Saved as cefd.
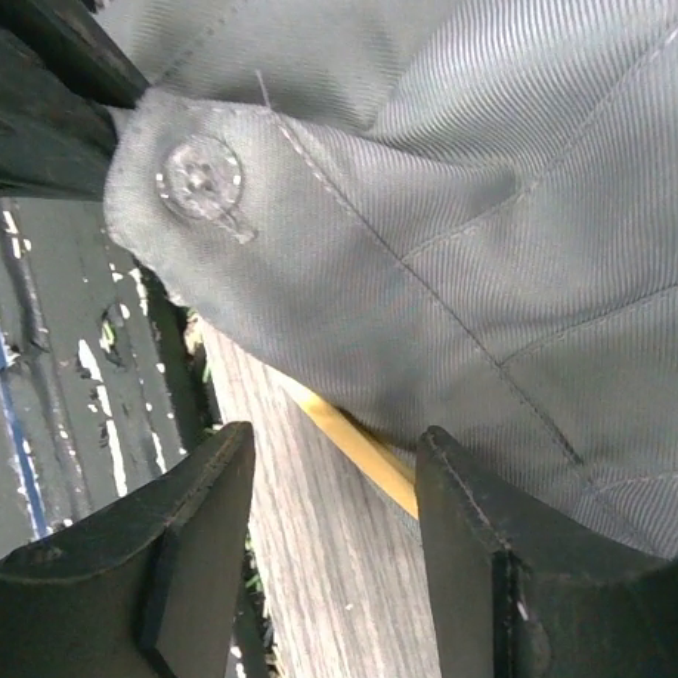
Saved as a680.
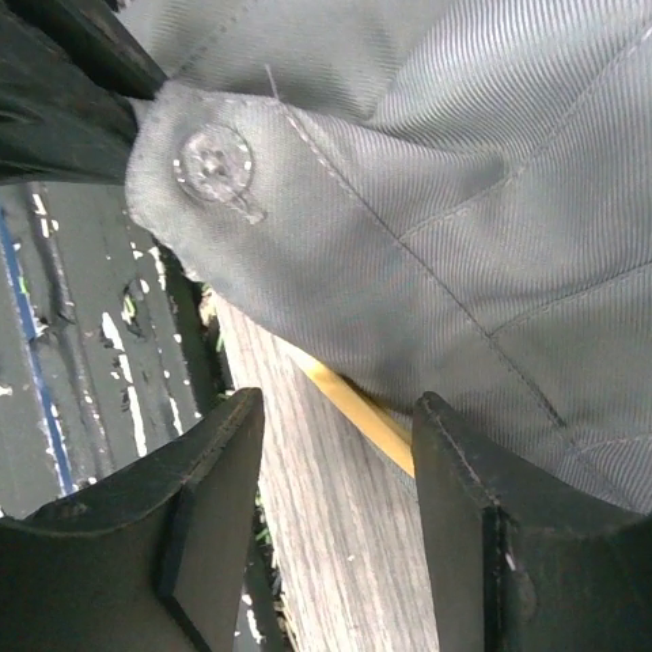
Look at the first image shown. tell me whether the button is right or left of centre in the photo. left
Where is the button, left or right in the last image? left
